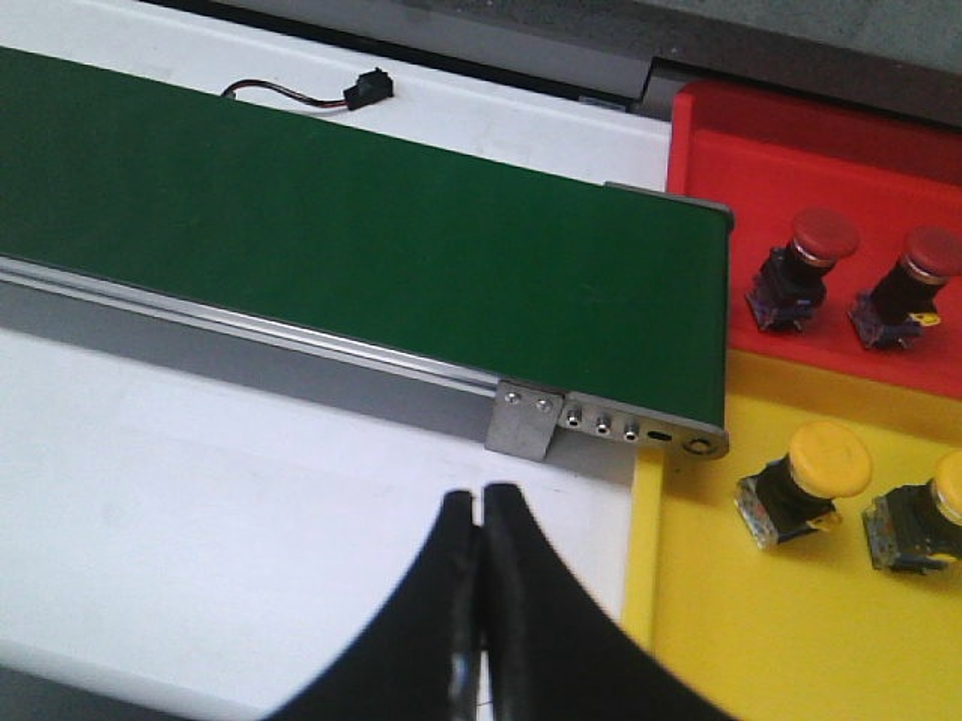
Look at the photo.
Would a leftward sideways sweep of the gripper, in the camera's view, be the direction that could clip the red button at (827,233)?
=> no
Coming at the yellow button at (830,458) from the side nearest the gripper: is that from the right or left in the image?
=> left
